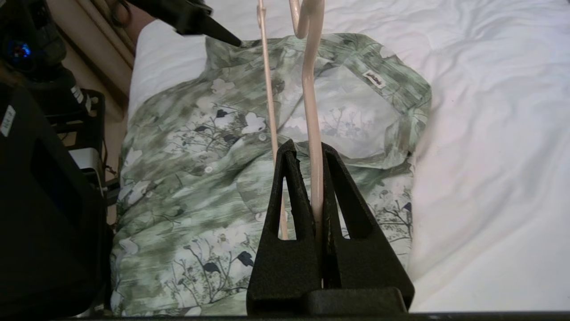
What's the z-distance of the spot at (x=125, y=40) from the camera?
135.2 cm
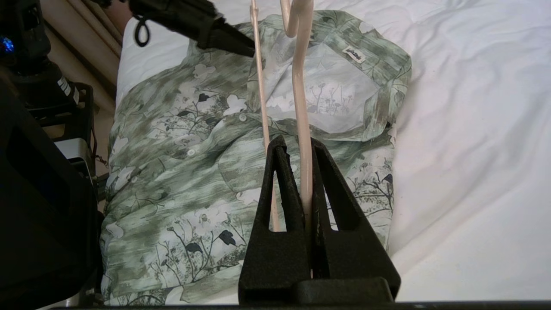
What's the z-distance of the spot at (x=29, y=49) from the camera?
51.5 cm
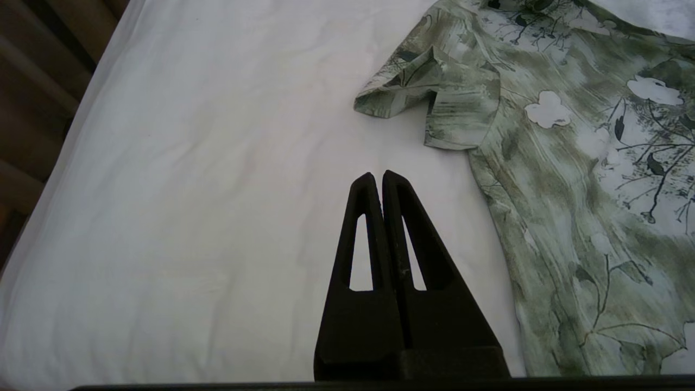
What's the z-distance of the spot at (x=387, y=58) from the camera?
38.4 cm
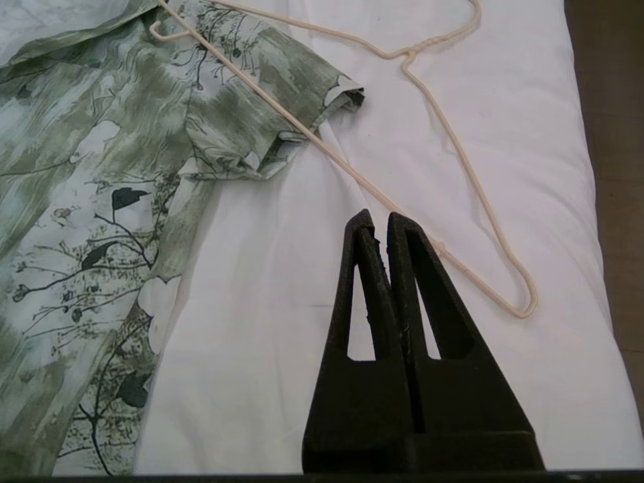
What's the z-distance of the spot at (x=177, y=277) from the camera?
26.8 cm
